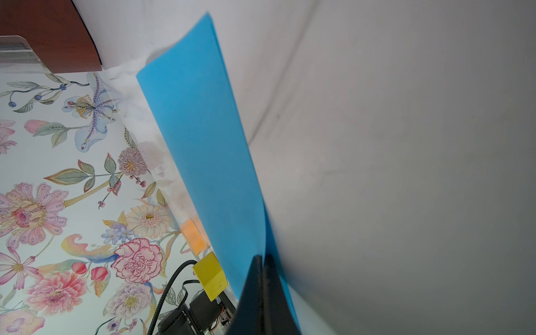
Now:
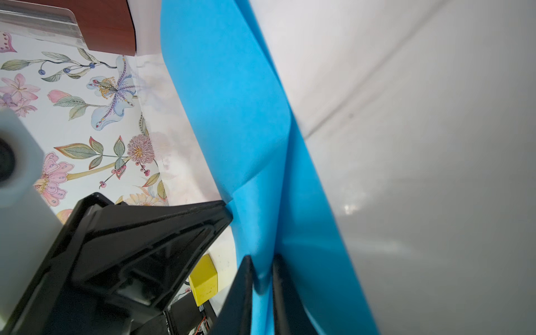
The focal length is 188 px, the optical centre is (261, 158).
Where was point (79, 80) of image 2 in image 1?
[54, 105]
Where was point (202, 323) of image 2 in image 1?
[222, 314]
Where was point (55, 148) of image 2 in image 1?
[45, 178]
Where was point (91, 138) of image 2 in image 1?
[80, 161]
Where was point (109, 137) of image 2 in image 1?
[97, 156]
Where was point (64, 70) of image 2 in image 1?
[35, 98]
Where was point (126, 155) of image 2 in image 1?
[118, 171]
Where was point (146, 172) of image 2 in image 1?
[142, 183]
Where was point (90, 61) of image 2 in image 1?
[59, 83]
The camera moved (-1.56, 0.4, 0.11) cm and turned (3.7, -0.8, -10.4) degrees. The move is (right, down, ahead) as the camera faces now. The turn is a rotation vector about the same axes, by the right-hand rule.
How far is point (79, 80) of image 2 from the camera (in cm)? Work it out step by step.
Same point in image 1: (54, 105)
Lens distortion: small
With the camera's turn undone = (54, 105) rotated by (-3.7, 0.8, 10.4) degrees = (75, 84)
Disparity in x = 75 - 79 = -4 px, too small to triangulate
Estimated depth: about 51.7 cm
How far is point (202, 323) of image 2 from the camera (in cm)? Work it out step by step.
Same point in image 1: (222, 314)
Lens distortion: small, but non-square pixels can throw off triangulation
Estimated depth: about 39.2 cm
